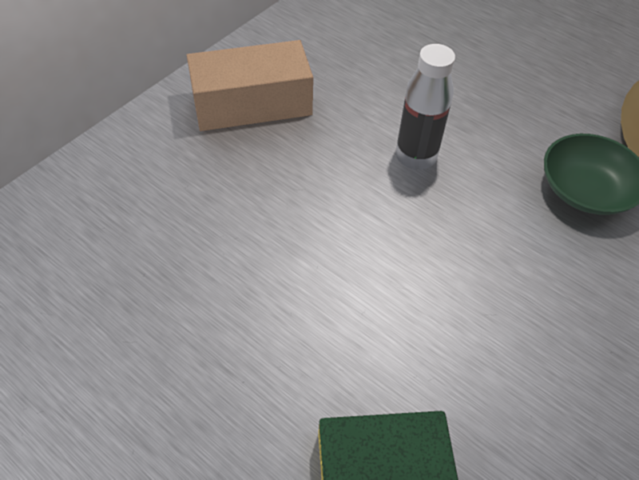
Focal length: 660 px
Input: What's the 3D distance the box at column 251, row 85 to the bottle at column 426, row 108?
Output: Approx. 7 in.
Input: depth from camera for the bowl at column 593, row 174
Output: Approx. 26 in.
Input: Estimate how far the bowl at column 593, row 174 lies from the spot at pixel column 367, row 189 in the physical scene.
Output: Approx. 9 in.
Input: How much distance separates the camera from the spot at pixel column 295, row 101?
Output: Approx. 27 in.
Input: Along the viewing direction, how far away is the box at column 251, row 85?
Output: Approx. 25 in.
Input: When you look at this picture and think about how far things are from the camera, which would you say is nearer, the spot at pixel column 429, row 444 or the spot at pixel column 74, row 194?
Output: The spot at pixel column 429, row 444.
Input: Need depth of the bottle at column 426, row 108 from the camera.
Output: Approx. 23 in.
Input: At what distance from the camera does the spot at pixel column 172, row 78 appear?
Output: Approx. 29 in.
